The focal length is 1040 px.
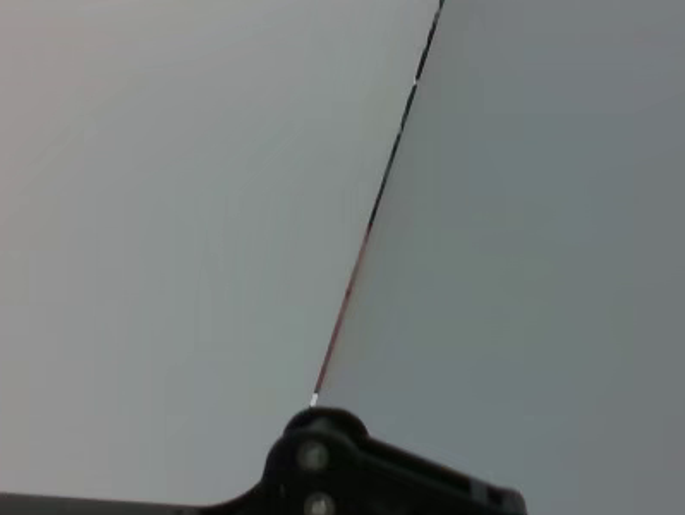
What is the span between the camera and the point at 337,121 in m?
0.824

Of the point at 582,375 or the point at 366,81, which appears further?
the point at 366,81

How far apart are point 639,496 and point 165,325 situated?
1.217 ft

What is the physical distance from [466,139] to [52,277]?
1.019 ft

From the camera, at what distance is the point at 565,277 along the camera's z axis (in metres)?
0.639

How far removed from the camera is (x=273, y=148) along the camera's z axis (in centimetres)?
79.7

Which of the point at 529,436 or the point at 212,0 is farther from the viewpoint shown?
the point at 212,0

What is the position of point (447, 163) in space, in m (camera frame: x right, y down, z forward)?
(0.080, -0.071, 0.789)

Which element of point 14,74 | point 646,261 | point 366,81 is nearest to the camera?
point 646,261

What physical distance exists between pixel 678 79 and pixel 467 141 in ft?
0.635

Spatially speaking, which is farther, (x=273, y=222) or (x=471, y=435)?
(x=273, y=222)

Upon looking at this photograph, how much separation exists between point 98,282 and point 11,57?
0.158m

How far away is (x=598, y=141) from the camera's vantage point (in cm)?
65.8

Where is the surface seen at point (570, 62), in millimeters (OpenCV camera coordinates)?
(157, -134, 708)

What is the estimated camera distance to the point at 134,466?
2.494 feet

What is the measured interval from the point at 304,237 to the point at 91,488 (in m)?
0.240

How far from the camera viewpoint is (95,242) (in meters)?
0.734

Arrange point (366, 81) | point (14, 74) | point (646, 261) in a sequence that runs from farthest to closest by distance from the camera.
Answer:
point (366, 81) → point (14, 74) → point (646, 261)

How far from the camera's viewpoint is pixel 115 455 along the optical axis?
75.2 cm

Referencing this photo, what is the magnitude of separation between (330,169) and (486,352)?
0.734ft

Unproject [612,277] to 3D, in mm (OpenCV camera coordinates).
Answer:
(160, 12, 607)

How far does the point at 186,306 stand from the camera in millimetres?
770

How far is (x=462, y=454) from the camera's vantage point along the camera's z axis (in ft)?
2.172
